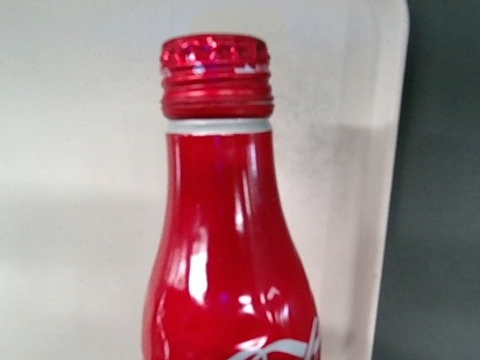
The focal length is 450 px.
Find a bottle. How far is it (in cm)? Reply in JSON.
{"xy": [230, 341], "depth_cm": 11.4}
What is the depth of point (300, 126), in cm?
20.5
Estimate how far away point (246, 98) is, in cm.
11.2
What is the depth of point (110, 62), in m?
0.21
